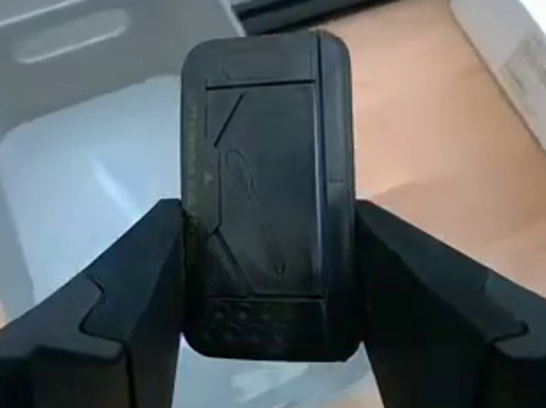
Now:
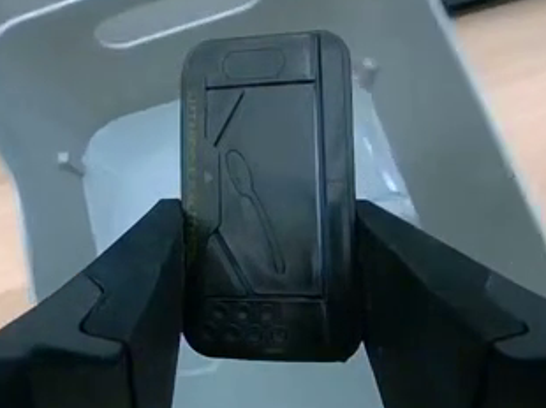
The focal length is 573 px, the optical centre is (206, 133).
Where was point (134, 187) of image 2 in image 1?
[40, 172]
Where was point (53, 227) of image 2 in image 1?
out of view
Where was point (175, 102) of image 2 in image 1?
[67, 110]
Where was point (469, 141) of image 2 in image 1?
hidden
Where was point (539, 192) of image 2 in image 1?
hidden
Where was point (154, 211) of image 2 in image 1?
on the gripper
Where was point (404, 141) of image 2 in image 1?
hidden
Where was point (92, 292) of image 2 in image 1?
on the gripper
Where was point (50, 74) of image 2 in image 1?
out of view
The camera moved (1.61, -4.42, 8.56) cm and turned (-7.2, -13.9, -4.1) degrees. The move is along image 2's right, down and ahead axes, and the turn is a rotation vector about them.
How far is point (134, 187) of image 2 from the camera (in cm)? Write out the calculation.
In image 1: (40, 172)
Lens distortion: small
Corrected for the turn = (40, 172) rotated by (7.2, 13.9, 4.1) degrees = (184, 93)
Shift in y = 93 − 187 = -94 px
Pixels from centre = 93 − 133 = -40 px
Depth = (focal length × move down − pixels from centre × move ahead) ÷ shift = (573 × (-4.42) − (-40) × 8.56) ÷ (-94) = (-2532.66 − (-342.4)) ÷ (-94) = -2190.26 ÷ (-94) = 23.3 cm
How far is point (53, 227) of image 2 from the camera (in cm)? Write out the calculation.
In image 1: out of view, so can't triangulate
Estimated depth ≈ 19.7 cm
